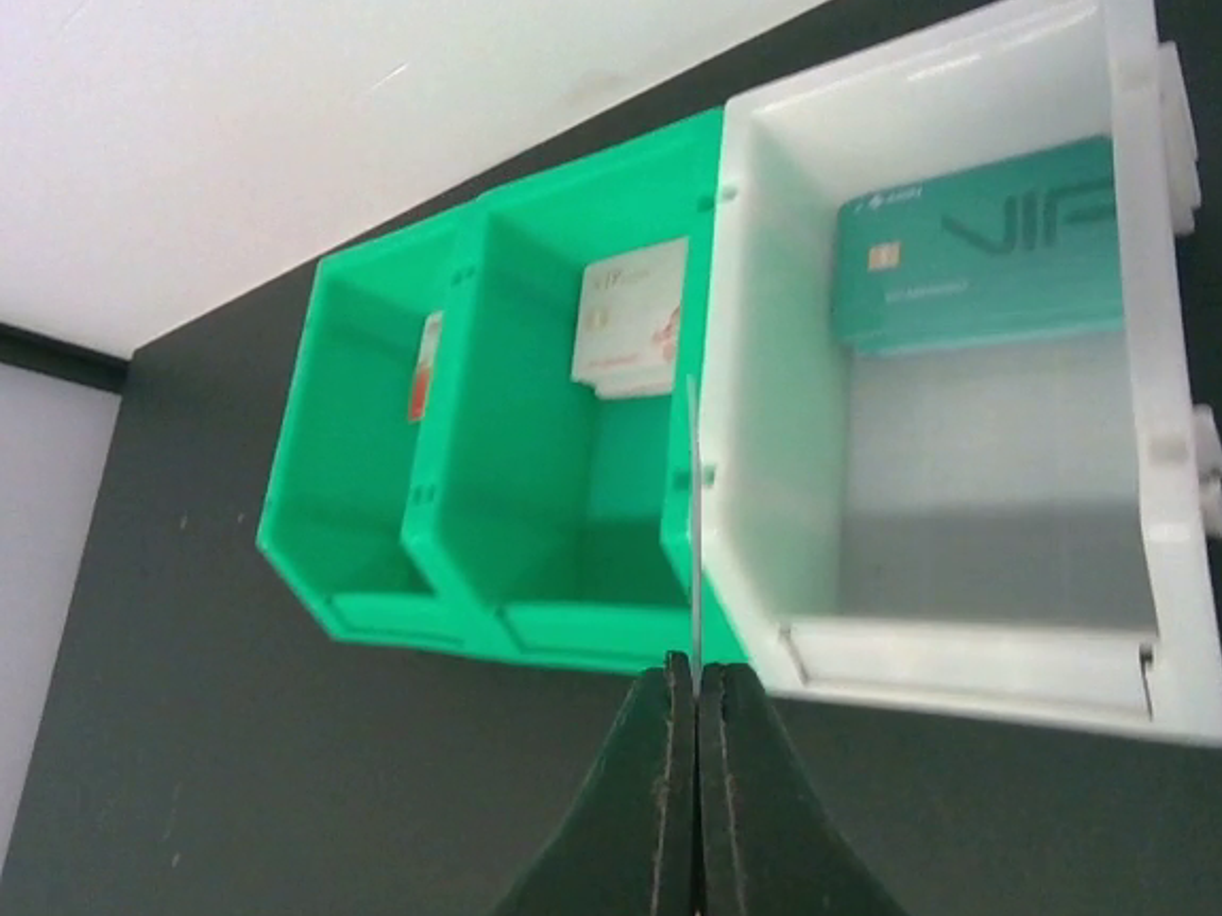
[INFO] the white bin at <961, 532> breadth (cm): 11.8
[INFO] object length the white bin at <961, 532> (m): 0.186
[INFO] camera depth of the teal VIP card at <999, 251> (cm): 25.8
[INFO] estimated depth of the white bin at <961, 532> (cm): 26.1
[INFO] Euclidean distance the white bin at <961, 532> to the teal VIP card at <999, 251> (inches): 3.5
